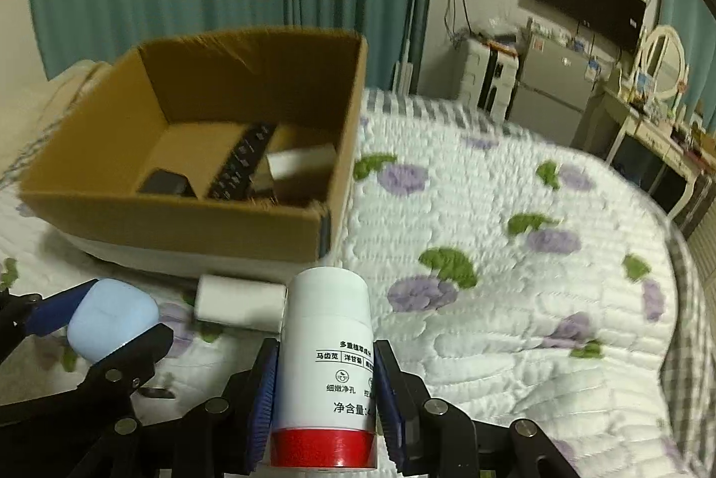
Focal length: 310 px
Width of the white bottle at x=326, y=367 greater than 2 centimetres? Yes.
